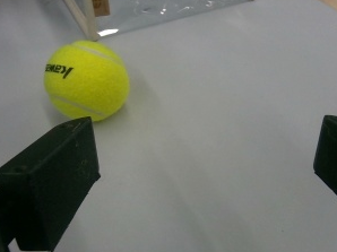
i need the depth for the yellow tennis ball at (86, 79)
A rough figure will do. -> 18cm
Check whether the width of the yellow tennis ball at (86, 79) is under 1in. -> nope
